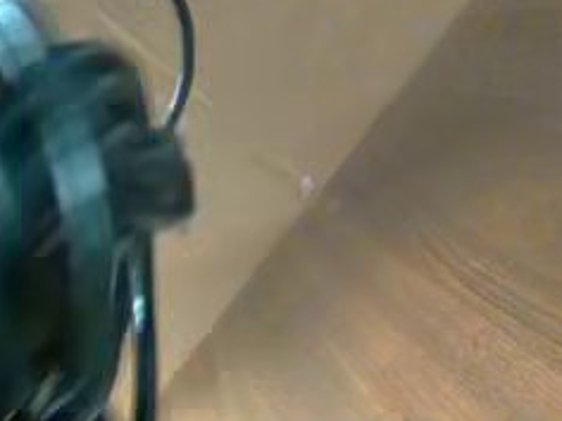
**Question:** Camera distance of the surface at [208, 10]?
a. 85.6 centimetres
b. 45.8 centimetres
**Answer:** a.

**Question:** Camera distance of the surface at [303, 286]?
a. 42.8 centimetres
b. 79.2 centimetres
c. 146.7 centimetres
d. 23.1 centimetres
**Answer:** b.

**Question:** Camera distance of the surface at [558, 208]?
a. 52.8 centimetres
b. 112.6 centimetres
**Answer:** a.

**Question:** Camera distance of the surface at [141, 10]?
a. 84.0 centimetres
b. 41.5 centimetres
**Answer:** a.

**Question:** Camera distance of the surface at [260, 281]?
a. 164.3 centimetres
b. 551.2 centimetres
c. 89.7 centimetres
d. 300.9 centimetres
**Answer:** c.

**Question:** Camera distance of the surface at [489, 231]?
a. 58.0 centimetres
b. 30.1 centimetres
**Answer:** a.

